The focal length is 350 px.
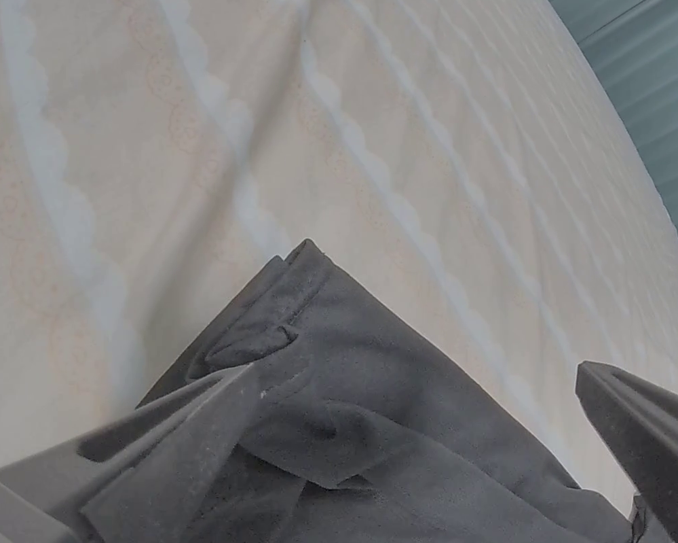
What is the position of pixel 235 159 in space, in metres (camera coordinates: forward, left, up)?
(0.153, 0.048, 0.048)

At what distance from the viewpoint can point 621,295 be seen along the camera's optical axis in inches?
14.70

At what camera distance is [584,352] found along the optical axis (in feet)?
0.93

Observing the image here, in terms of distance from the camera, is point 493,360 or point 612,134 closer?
point 493,360

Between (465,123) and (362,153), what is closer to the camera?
(362,153)

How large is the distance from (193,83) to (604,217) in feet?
1.73

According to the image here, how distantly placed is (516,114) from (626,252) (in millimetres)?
308

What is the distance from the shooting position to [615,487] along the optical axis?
26.6 centimetres

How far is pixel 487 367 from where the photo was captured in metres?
0.21

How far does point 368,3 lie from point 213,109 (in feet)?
0.60

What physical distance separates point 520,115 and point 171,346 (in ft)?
1.31

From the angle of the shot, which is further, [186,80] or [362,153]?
[362,153]

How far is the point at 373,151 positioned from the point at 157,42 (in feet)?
0.43

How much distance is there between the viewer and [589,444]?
0.26 metres

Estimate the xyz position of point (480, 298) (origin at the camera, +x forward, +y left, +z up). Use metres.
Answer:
(0.222, -0.092, -0.020)

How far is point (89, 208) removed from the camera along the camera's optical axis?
11.9 centimetres

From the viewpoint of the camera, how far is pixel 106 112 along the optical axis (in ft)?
0.41

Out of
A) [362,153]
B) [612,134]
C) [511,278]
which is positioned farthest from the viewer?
[612,134]

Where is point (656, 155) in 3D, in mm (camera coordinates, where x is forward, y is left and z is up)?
(1043, -1330, 438)

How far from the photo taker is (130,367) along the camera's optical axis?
11.7cm

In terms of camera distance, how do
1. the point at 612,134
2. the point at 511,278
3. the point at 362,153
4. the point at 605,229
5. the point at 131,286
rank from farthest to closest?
the point at 612,134 > the point at 605,229 > the point at 511,278 > the point at 362,153 > the point at 131,286

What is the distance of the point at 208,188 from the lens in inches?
5.69

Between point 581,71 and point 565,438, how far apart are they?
3.005 ft
